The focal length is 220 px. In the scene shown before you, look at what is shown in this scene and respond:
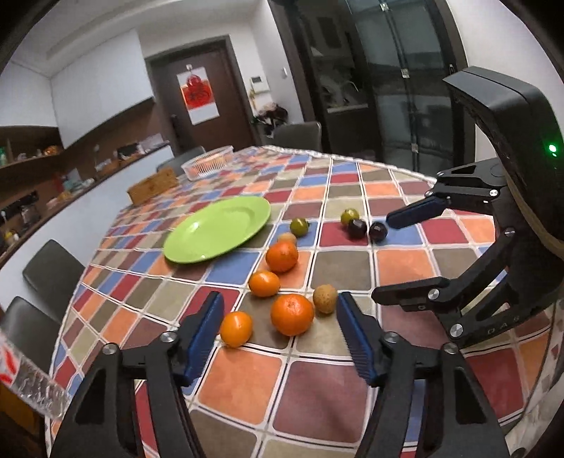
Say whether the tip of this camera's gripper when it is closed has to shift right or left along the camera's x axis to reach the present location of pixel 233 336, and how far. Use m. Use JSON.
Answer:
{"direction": "left", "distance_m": 0.043}

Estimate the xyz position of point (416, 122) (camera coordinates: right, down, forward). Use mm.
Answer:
(856, -733, 1011)

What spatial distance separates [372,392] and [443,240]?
0.218 metres

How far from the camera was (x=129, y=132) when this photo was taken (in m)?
1.606

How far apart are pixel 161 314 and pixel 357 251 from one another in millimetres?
277

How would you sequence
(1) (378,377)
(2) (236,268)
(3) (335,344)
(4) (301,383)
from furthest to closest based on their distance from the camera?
(2) (236,268) > (3) (335,344) > (4) (301,383) > (1) (378,377)

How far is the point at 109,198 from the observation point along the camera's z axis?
1.542m

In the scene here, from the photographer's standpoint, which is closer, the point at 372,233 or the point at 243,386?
the point at 243,386

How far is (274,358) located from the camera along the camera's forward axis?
176 millimetres

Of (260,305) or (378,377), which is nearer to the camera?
(378,377)

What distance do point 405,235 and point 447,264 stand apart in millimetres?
77

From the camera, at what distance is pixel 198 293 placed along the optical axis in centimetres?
27.3

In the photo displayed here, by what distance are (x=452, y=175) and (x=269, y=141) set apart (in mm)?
2355

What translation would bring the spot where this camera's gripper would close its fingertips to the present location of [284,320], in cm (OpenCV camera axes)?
(0.5, 3.5, 4.7)

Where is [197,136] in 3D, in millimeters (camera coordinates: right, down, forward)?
(-939, -1178, 2146)

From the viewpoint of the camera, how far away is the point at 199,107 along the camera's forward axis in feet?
6.593

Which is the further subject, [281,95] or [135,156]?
[281,95]

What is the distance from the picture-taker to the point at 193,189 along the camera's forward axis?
770 millimetres

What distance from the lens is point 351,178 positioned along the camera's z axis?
18.39 inches

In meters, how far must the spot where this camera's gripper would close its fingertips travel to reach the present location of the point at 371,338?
0.066

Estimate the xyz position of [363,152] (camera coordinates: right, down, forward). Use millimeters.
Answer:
(991, -1037, 2289)

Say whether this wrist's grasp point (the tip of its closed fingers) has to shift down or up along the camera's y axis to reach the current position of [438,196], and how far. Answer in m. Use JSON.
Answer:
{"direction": "up", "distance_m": 0.070}

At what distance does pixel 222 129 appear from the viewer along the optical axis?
2.248 metres

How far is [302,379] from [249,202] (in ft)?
1.189

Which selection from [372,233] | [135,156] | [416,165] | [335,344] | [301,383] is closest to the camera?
[301,383]

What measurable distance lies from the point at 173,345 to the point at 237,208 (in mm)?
402

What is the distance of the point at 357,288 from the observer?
0.714 ft
